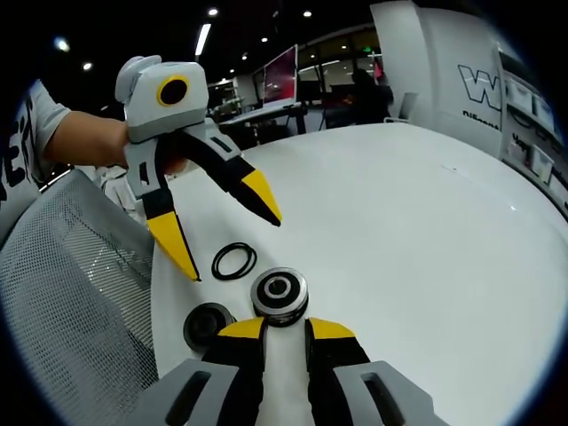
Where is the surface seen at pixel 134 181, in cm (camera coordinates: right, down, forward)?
(-11.2, -3.2, 10.2)

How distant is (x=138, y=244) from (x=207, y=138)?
0.669 ft

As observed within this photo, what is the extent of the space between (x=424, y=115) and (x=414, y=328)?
2032mm

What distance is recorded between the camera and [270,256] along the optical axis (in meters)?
0.180

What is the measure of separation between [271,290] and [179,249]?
0.068m

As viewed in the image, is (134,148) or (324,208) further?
(324,208)

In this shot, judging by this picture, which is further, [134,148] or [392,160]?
[392,160]

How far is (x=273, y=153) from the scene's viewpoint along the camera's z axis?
1.426 feet

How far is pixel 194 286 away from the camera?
163 mm

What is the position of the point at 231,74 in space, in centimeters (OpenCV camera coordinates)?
(-127.8, -349.4, 319.9)

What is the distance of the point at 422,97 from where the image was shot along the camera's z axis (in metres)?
1.137

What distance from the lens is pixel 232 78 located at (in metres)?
3.244

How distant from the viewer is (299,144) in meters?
0.477

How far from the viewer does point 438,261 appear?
0.133m

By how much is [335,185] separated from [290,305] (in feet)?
0.648

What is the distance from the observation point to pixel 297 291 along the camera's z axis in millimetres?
123

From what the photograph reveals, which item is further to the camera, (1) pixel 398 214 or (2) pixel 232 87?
(2) pixel 232 87
